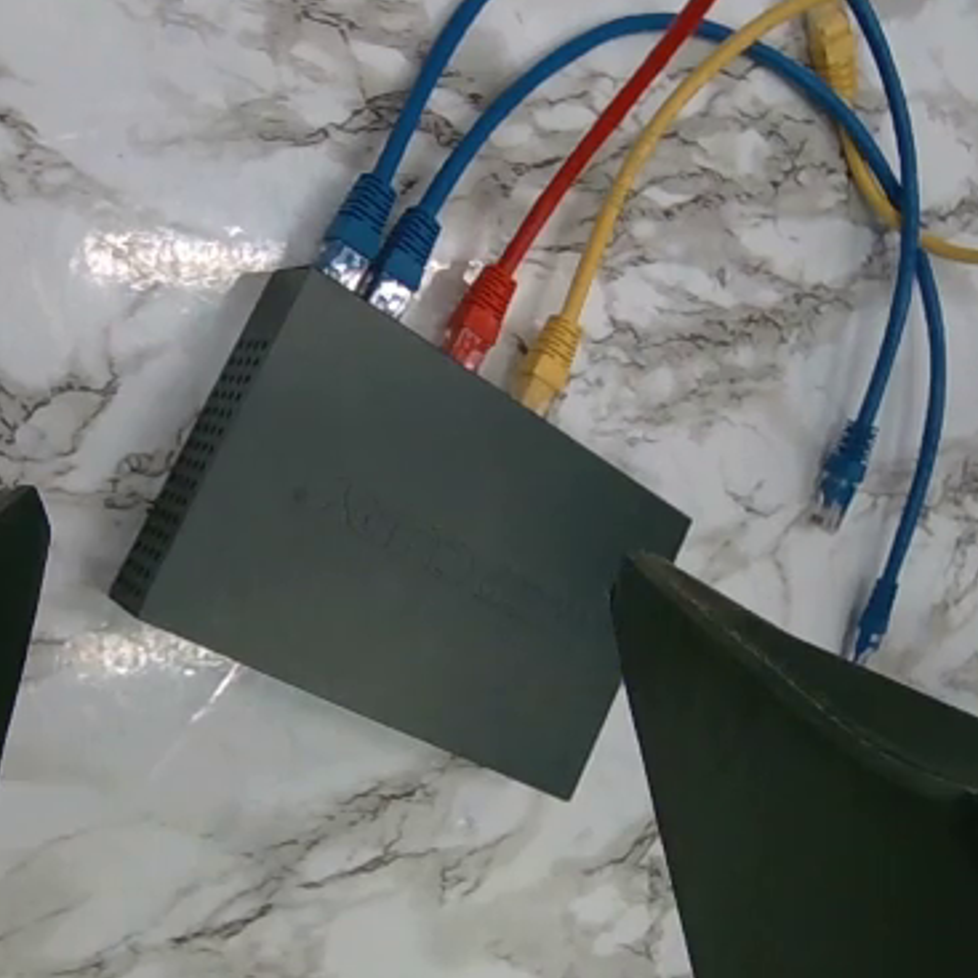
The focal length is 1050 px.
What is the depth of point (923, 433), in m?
0.414
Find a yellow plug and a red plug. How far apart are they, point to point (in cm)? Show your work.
Yellow plug: at (544, 374), depth ≈ 31.6 cm
Red plug: at (473, 334), depth ≈ 30.2 cm
Offset in the image plane ≈ 2.6 cm
Depth offset = 31.6 − 30.2 = 1.4 cm
Total distance = √(offset in the image plane² + depth offset²) = √(2.6² + 1.4²) = 3.0 cm
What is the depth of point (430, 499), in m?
0.290
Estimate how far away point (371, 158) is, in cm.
30.1
